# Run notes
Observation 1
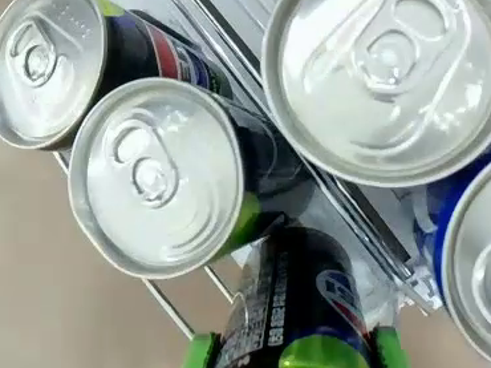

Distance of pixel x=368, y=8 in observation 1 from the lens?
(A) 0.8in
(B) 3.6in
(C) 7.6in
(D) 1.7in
(B) 3.6in

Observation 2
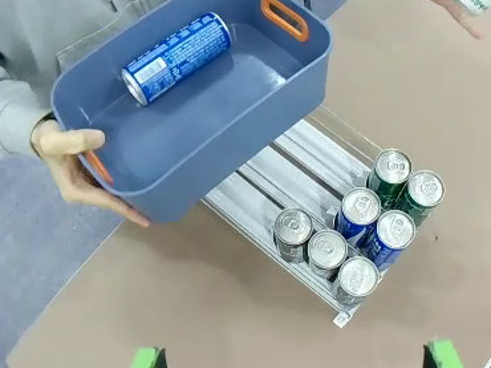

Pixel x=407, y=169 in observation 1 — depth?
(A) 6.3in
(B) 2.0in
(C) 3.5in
(C) 3.5in

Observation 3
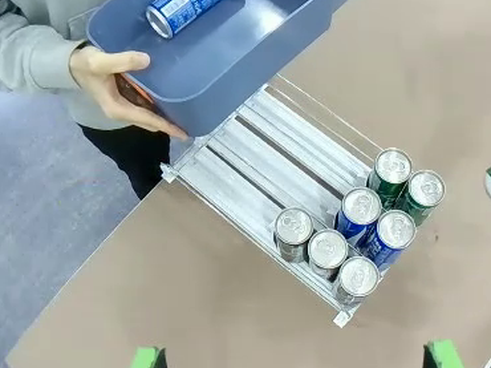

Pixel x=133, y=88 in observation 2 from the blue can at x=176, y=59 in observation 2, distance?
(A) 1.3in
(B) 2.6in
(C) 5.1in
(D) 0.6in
(B) 2.6in

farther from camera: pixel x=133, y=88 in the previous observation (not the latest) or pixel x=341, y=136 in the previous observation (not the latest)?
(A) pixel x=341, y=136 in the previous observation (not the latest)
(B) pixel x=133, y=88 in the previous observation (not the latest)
(A) pixel x=341, y=136 in the previous observation (not the latest)

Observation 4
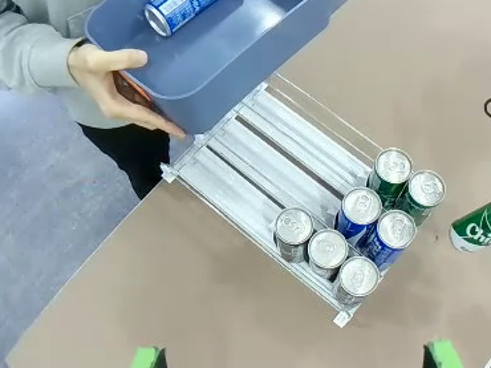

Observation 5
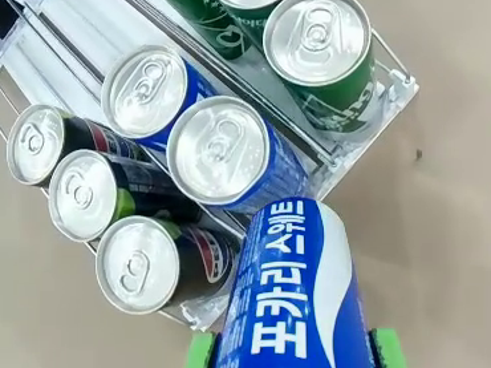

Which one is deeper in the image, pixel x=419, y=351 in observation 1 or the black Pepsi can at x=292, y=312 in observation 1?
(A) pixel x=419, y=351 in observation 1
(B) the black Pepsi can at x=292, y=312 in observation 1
(A) pixel x=419, y=351 in observation 1

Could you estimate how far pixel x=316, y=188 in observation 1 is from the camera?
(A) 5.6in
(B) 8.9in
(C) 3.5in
(B) 8.9in

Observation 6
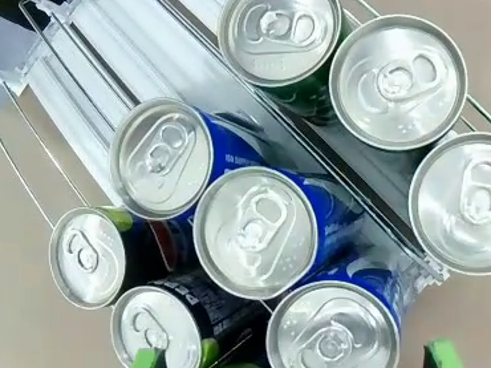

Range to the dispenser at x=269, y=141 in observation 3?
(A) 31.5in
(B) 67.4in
(A) 31.5in

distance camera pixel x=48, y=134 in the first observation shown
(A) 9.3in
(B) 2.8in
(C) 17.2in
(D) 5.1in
(D) 5.1in

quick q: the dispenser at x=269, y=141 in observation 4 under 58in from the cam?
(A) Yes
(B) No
(A) Yes

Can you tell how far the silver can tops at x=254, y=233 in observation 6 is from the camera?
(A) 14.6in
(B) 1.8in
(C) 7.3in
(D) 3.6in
(C) 7.3in

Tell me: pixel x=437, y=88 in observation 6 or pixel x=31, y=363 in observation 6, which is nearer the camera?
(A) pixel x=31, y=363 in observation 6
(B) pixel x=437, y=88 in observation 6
(B) pixel x=437, y=88 in observation 6

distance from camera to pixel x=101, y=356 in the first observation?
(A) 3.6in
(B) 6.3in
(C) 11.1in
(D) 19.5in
(C) 11.1in

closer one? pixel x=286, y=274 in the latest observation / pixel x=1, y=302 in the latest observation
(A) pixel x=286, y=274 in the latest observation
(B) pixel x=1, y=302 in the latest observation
(A) pixel x=286, y=274 in the latest observation

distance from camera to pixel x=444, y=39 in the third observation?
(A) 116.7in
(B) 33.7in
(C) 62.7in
(B) 33.7in

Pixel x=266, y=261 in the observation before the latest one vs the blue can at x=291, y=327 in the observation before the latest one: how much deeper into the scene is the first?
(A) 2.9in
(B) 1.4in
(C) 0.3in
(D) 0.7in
(B) 1.4in

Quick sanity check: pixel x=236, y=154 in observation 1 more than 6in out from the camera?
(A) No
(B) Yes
(A) No

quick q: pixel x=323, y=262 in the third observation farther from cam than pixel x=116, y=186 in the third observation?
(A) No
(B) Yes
(A) No

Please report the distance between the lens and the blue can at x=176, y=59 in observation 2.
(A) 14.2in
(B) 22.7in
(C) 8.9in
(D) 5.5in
(B) 22.7in

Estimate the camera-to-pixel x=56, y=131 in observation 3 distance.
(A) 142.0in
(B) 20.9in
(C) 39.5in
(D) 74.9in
(D) 74.9in

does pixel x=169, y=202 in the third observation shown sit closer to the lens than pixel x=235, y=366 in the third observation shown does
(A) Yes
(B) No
(B) No

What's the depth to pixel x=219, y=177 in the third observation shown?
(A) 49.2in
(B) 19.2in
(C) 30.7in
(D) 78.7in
(C) 30.7in

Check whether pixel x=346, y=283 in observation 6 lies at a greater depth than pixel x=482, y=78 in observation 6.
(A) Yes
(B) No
(B) No

